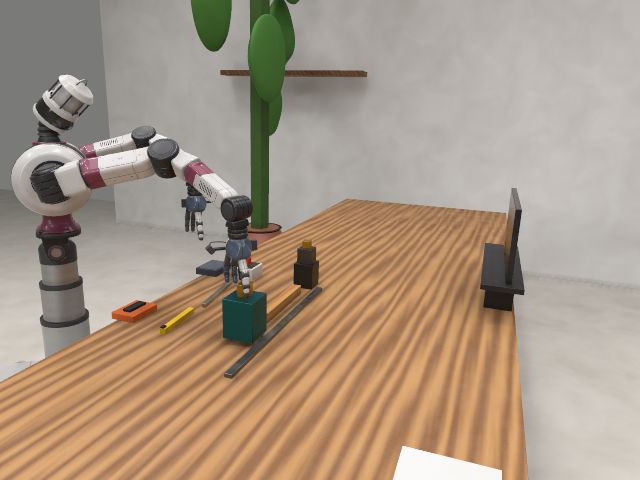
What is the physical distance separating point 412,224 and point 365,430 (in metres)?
2.199

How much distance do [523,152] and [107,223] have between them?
5.213m

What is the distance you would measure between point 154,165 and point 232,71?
409.4cm

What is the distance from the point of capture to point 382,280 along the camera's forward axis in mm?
2078

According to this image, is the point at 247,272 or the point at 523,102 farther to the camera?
the point at 523,102

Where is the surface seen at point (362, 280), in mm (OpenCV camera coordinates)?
(181, 172, 2070)

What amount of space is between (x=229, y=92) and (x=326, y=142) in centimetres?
130.1

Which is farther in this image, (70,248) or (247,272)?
(70,248)

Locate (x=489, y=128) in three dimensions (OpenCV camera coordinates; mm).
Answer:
(1658, -1091, 4762)

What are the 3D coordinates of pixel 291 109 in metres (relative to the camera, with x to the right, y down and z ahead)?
(-0.316, -1.447, 5.396)

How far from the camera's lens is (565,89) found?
4.470 m

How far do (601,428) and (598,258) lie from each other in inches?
103.59

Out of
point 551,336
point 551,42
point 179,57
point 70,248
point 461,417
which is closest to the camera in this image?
point 461,417

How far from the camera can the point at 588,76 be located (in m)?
4.387

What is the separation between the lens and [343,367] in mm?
1356

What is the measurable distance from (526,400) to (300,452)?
2.163m

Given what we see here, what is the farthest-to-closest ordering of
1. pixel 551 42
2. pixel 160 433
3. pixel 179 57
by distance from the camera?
1. pixel 179 57
2. pixel 551 42
3. pixel 160 433

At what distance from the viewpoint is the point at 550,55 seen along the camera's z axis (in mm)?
4449

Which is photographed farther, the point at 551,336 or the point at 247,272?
the point at 551,336

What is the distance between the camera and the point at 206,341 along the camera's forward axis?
148.2cm

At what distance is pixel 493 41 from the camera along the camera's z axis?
15.019ft

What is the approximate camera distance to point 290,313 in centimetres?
167.5

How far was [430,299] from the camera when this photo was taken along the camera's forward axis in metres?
1.880
